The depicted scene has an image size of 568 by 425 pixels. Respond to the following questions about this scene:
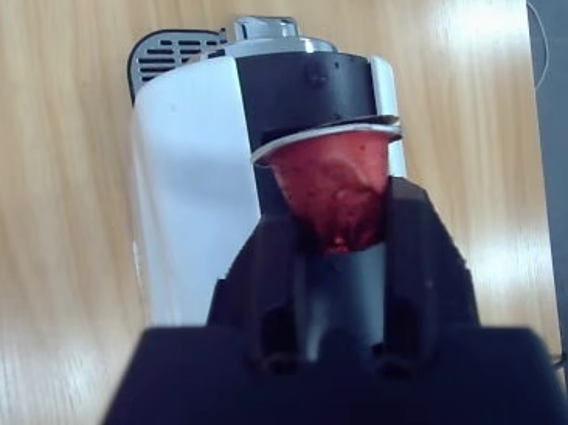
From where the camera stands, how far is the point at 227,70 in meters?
0.149

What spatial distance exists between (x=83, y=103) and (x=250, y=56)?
0.730ft

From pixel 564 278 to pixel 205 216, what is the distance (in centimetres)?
168.6

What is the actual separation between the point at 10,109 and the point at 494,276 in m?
0.434

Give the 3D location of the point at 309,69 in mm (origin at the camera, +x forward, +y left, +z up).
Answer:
(153, -9, 47)

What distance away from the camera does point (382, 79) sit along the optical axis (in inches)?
6.76

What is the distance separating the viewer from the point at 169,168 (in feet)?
0.531

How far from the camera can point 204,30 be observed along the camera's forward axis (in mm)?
336

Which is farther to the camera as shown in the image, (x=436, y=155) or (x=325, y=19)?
(x=436, y=155)

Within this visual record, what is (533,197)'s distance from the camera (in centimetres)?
47.2

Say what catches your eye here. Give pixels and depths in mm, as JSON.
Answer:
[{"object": "red capsule", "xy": [331, 191], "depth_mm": 101}]

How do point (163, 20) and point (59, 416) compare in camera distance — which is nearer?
point (59, 416)

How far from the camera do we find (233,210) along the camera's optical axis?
151 millimetres

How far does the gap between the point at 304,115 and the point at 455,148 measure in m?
0.329

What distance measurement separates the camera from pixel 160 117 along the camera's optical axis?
16.1 centimetres

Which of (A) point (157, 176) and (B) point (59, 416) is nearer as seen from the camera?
(A) point (157, 176)

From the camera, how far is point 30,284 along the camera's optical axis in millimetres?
322

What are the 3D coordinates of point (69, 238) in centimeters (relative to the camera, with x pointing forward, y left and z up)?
(32.9, 14.3, -1.7)
